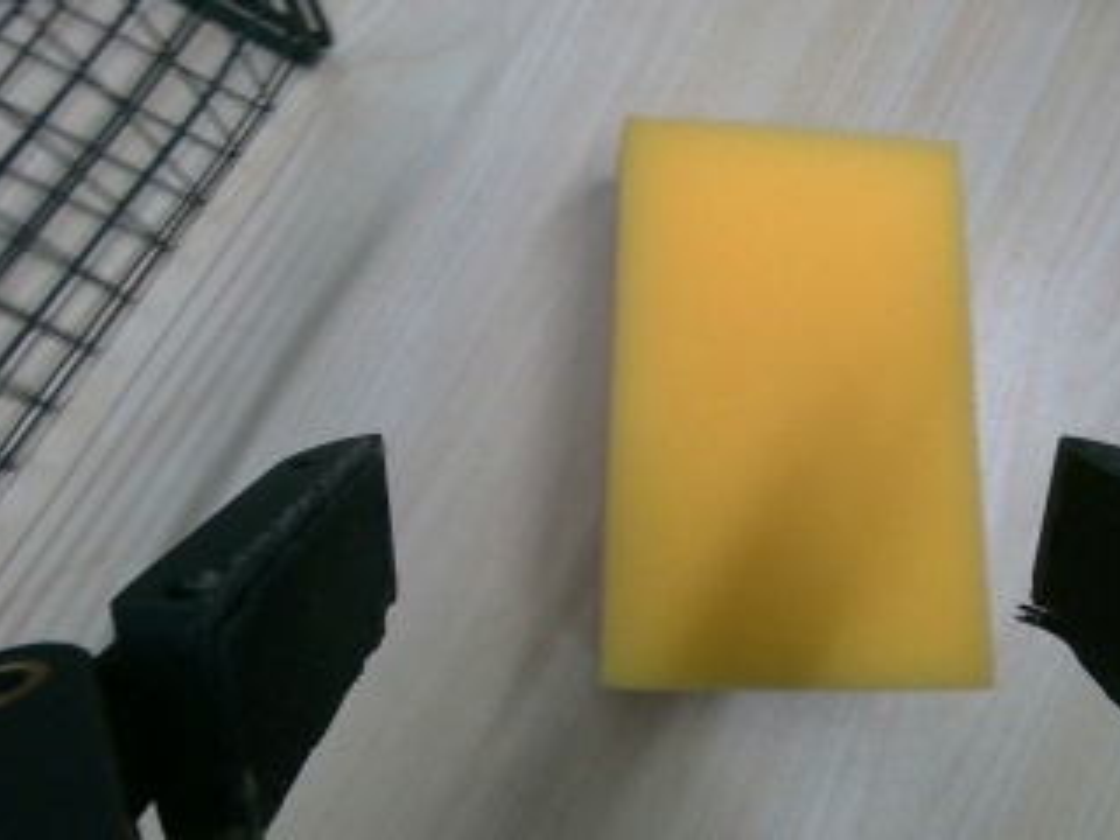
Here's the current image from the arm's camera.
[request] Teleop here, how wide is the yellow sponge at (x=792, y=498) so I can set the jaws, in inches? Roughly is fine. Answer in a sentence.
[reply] The real width of the yellow sponge at (x=792, y=498) is roughly 3 in.
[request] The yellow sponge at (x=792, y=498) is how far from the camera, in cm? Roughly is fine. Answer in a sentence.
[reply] The yellow sponge at (x=792, y=498) sits 14 cm from the camera.
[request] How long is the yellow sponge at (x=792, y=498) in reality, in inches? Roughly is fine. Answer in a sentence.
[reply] The longest side of the yellow sponge at (x=792, y=498) is approximately 4 in.
